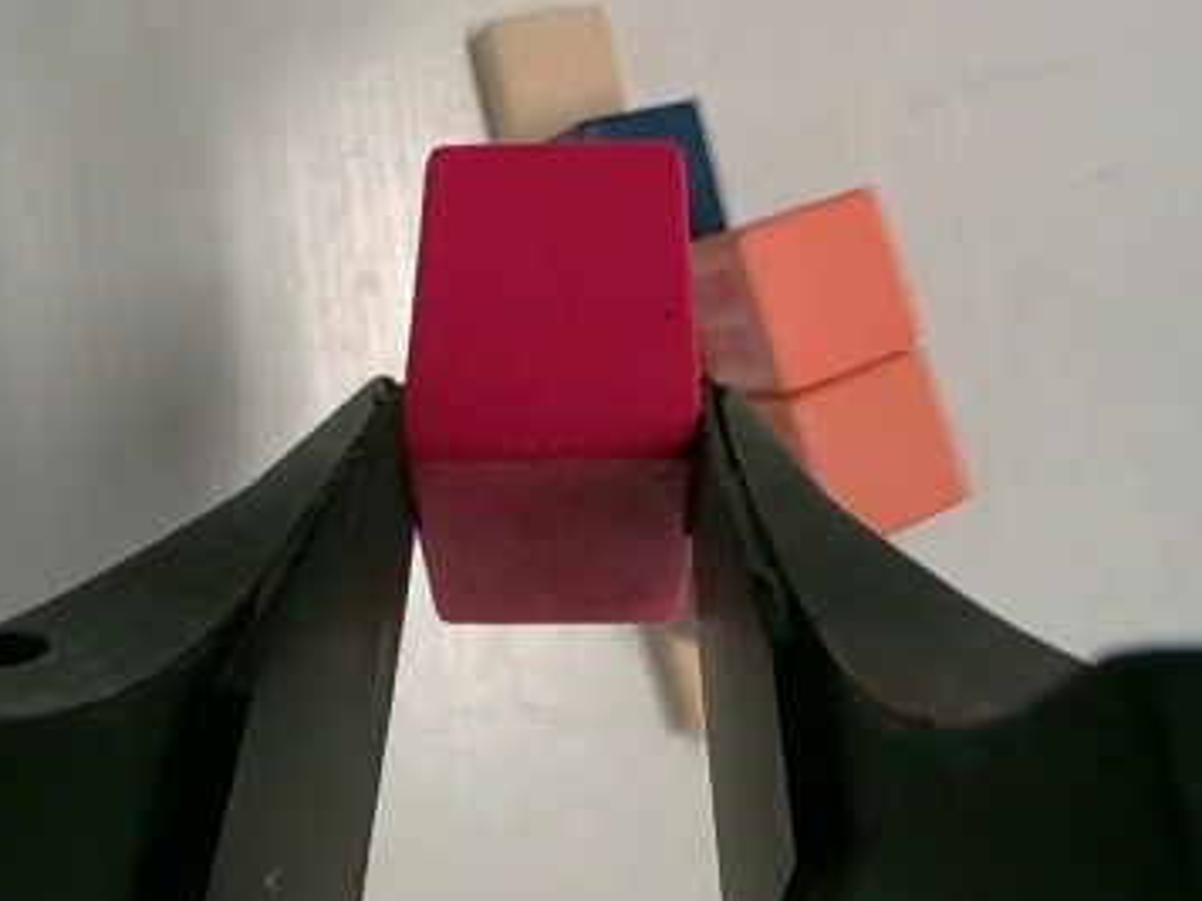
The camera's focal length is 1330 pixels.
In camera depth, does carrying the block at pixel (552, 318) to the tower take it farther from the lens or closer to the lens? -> farther
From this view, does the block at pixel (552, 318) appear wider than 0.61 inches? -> yes
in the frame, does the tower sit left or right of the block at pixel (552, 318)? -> right
